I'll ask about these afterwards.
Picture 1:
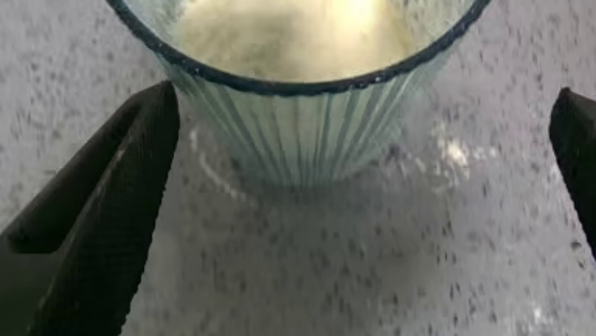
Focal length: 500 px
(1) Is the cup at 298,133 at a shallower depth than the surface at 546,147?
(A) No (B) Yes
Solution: B
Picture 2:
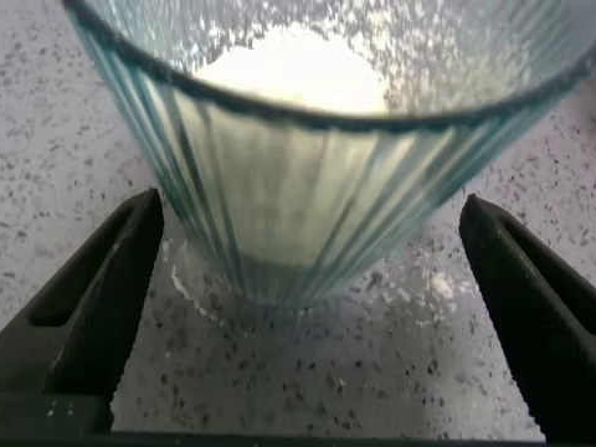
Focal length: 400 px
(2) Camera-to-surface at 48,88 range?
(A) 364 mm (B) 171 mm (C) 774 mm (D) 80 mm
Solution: B
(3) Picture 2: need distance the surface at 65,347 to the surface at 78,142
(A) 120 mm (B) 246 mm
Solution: A
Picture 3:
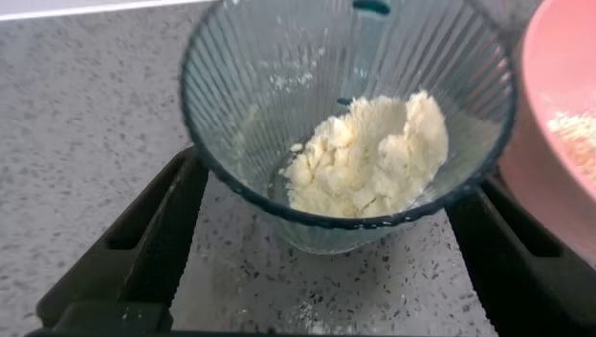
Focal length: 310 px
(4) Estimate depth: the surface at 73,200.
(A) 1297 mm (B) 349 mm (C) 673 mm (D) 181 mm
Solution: D
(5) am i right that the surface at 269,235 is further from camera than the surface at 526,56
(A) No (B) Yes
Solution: B
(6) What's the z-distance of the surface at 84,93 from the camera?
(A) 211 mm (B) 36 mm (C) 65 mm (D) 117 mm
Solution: A
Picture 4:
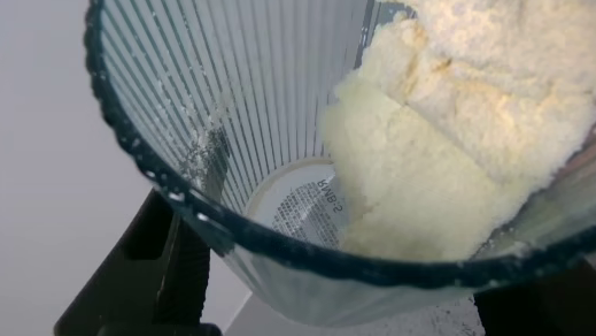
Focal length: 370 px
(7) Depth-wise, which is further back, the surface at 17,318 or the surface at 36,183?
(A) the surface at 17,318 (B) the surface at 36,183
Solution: A
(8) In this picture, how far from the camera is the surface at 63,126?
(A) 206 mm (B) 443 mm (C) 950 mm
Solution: B
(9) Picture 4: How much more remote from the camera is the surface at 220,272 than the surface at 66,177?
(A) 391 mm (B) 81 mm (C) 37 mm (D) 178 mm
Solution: D
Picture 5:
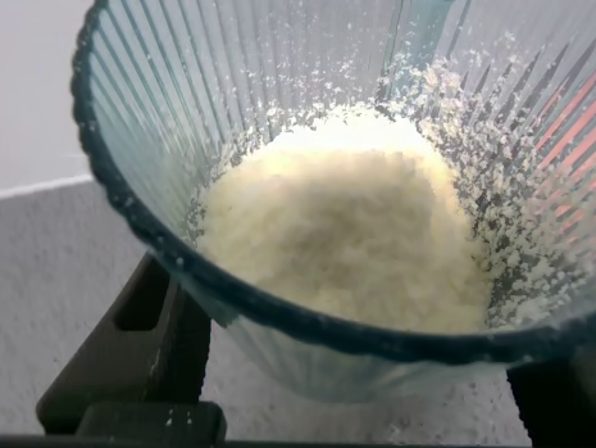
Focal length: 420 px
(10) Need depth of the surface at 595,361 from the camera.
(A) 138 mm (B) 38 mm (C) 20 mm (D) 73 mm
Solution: D
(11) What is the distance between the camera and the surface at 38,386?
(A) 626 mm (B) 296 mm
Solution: B
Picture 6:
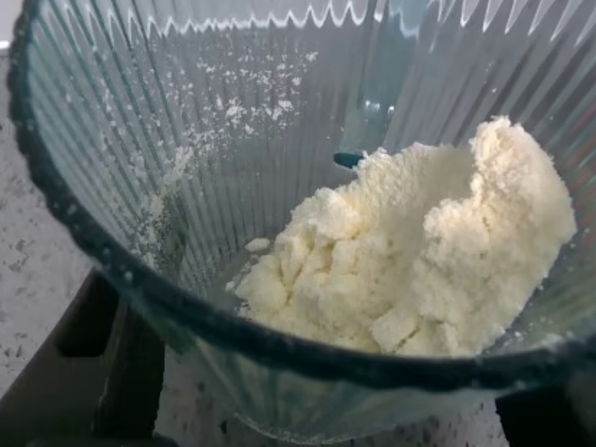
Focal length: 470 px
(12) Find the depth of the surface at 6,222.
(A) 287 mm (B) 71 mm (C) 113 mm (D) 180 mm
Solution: D
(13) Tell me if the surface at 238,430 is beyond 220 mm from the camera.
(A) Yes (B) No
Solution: B
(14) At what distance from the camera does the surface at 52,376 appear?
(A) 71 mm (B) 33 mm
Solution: A
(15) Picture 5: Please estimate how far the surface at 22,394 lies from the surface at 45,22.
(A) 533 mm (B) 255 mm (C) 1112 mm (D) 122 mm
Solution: B
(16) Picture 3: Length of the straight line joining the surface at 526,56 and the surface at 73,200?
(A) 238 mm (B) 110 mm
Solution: A
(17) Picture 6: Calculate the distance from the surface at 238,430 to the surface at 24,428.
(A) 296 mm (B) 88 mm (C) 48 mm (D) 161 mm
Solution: B
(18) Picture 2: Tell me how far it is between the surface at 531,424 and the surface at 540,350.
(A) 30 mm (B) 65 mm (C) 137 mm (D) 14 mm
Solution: B
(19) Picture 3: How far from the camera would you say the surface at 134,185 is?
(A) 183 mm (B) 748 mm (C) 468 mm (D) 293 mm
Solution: A
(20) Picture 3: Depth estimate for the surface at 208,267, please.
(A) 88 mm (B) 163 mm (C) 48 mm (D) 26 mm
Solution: B
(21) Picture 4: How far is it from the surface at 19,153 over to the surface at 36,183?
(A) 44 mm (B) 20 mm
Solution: A
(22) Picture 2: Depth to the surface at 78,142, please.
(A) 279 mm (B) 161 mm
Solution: B
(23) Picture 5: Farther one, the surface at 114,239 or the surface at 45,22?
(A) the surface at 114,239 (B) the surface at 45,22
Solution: A
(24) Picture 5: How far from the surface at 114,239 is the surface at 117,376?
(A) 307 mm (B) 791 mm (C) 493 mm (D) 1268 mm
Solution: A
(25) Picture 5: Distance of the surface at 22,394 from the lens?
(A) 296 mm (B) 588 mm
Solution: A
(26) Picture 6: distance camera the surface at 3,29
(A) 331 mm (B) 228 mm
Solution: B
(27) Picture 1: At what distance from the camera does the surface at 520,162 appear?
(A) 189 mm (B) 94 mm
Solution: A
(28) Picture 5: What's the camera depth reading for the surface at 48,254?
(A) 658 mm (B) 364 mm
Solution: B
